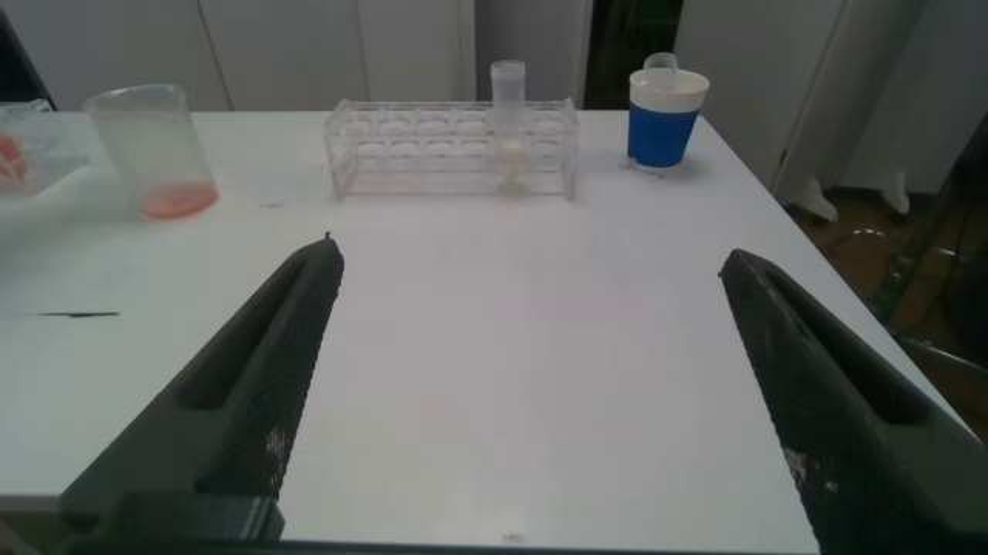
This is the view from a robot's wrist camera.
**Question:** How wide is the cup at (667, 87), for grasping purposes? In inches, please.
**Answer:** 2.6 in

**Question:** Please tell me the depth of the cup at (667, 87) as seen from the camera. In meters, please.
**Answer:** 0.499 m

